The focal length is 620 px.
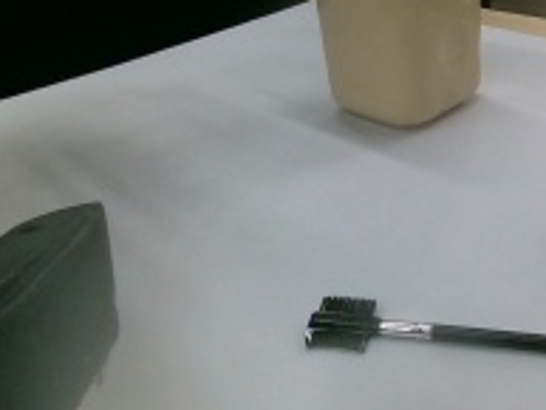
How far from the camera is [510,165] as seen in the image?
0.321m

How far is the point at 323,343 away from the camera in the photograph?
241 mm

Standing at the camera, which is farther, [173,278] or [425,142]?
[425,142]

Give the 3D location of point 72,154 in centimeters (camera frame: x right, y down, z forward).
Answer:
(-13.7, -3.6, 44.6)

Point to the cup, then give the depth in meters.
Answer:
(400, 21), 0.337 meters

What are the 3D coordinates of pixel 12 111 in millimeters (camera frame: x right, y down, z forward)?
(-215, -79, 543)

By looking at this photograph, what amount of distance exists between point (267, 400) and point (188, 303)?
71 mm

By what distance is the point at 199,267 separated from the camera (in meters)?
0.302

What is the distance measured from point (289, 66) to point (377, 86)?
16.3cm

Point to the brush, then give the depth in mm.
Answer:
(507, 337), 219 mm

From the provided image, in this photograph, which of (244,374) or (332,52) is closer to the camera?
(244,374)

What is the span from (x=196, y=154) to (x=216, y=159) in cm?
2.0

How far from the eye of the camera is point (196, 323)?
0.268 meters

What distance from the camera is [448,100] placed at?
1.229 ft

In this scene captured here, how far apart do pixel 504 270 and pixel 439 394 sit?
0.236 ft

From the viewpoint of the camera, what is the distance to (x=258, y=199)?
0.345m

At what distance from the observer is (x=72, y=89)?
1.871 feet

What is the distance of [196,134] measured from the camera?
436 mm

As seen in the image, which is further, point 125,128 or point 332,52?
point 125,128
